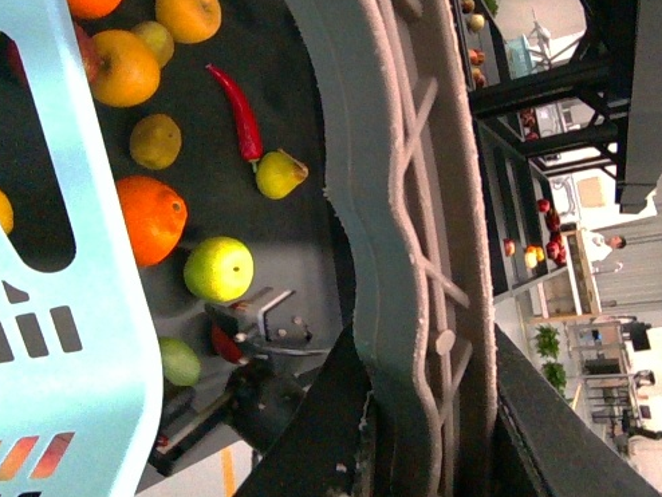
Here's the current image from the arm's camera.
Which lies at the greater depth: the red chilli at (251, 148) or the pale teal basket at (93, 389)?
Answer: the red chilli
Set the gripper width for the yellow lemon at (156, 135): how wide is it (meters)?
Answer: I'd say 0.055 m.
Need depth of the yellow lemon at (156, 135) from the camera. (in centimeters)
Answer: I'd estimate 60.1 cm.
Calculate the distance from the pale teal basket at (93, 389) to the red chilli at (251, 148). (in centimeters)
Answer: It comes to 56.8 cm.
